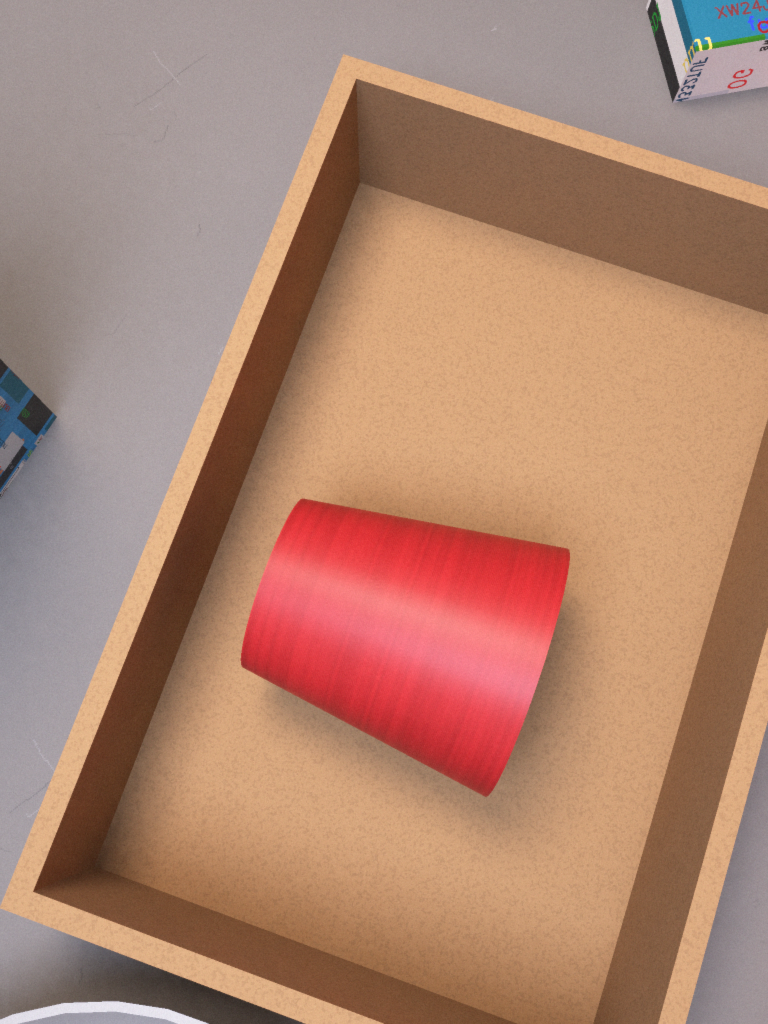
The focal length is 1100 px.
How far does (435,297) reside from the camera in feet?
1.451

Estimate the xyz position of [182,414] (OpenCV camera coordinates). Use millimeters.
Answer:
(-80, -39, 435)

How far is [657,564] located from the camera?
16.53 inches

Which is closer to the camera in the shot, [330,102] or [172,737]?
[330,102]

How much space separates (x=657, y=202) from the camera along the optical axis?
15.42 inches

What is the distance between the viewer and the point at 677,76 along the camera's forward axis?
452 millimetres

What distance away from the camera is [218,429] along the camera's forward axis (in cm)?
35.8

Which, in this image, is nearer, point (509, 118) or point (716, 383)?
point (509, 118)

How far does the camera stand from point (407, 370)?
0.436 metres

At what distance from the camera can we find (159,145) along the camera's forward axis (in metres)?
0.459

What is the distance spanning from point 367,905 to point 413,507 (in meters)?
0.147

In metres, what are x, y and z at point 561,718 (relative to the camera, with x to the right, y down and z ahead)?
(0.066, 0.077, 0.407)

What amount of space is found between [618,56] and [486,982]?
1.229 feet

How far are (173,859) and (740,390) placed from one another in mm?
280

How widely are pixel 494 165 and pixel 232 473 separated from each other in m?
0.149

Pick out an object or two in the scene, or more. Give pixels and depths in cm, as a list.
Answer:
- cup (409,631): 33.4 cm

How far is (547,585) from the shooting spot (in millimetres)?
338
